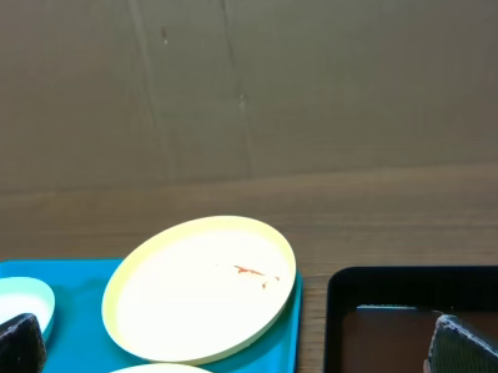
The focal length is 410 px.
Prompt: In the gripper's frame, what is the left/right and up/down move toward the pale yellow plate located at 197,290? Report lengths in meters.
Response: Move 0.038 m to the left and 0.183 m down.

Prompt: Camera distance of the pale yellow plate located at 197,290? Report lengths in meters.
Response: I'd say 0.395 m.

